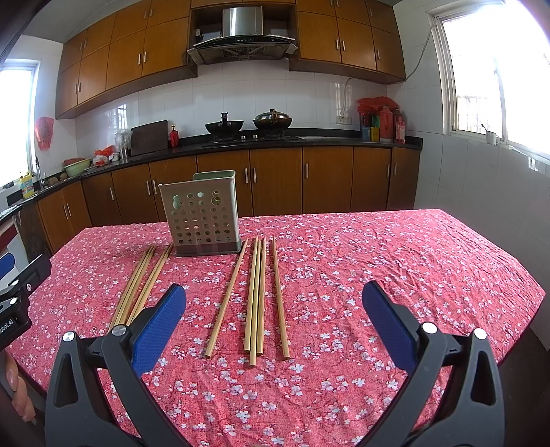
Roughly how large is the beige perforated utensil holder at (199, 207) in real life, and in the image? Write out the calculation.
Real size: about 15.6 cm
Edges: (196, 173), (203, 255)
Apparent size = sqrt((203 - 196)^2 + (255 - 173)^2) = 82 px
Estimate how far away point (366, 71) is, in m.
1.480
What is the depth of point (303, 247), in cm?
40.6
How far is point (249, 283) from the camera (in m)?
0.304
